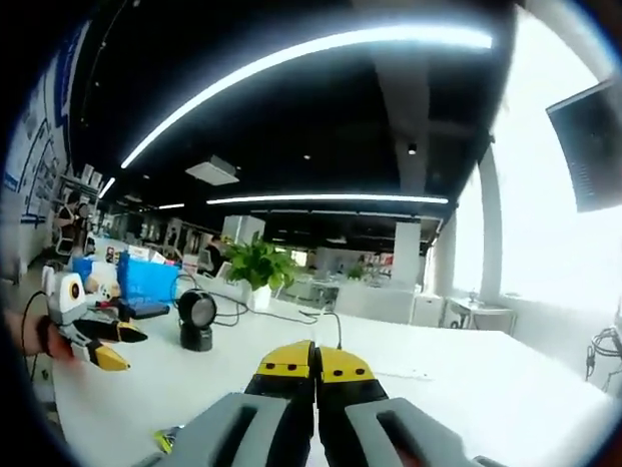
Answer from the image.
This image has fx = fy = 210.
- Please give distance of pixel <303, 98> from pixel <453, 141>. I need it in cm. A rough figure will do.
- 193 centimetres or so.
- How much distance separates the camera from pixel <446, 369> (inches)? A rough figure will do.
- Around 15 inches.
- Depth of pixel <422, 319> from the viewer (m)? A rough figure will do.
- About 2.36 metres.
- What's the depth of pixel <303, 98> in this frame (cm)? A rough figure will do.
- About 207 centimetres from the camera.
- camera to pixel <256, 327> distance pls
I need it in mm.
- It's about 640 millimetres away.
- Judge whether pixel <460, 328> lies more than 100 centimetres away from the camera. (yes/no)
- Yes
